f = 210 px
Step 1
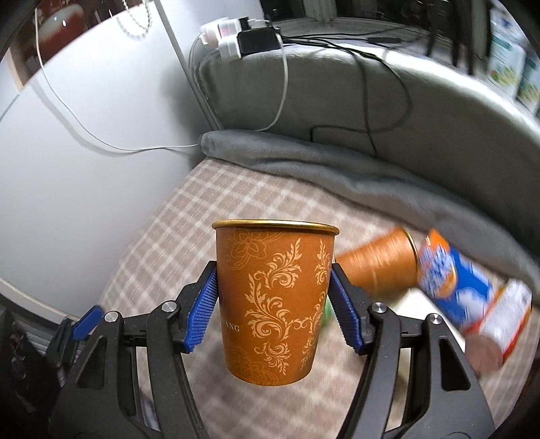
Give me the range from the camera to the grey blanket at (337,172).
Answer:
28.9 centimetres
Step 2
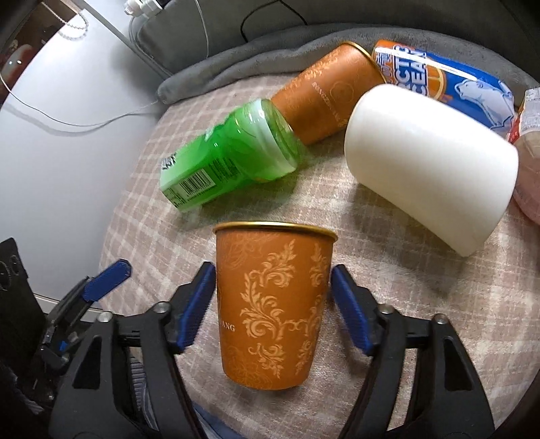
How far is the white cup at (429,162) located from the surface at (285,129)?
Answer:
9.8 centimetres
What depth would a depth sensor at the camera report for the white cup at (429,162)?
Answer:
7.1 centimetres
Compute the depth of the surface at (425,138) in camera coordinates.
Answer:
7.1 centimetres
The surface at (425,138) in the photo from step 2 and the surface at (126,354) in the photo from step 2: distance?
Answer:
15.7 centimetres
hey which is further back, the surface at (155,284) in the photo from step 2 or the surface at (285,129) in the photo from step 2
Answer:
The surface at (155,284) in the photo from step 2
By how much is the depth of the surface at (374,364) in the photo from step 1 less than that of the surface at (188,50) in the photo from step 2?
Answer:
24.0 centimetres
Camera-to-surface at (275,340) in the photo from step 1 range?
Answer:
7.8 centimetres
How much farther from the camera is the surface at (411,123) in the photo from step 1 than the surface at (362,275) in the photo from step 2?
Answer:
6.4 centimetres
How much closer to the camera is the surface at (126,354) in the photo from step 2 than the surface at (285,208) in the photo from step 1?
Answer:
26.0 centimetres
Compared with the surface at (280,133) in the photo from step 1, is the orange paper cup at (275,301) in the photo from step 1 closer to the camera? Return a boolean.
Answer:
True
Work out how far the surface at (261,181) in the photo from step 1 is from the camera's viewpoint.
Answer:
35.5 centimetres
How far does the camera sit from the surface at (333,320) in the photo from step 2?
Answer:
11.9 centimetres
